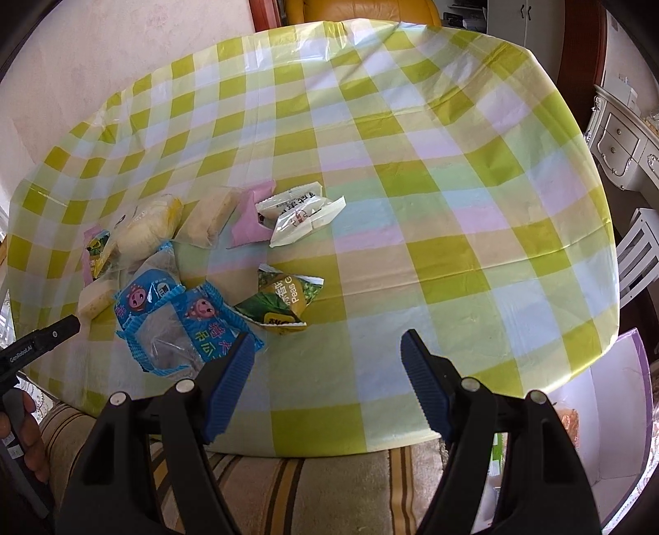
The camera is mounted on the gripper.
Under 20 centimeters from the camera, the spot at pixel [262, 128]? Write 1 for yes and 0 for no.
0
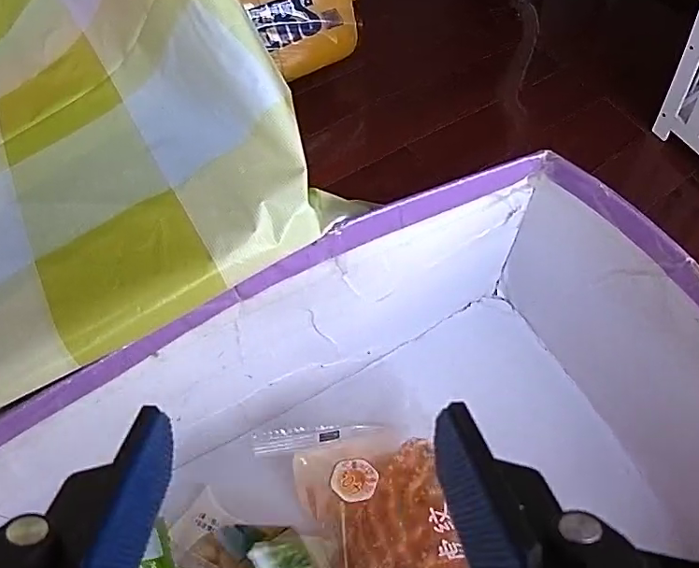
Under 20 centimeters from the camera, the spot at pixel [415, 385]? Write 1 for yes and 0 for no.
0
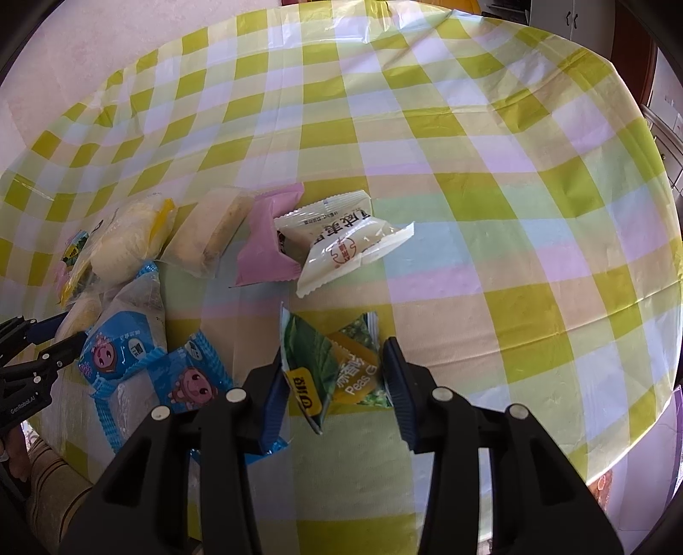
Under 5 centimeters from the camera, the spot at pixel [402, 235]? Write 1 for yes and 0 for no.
0
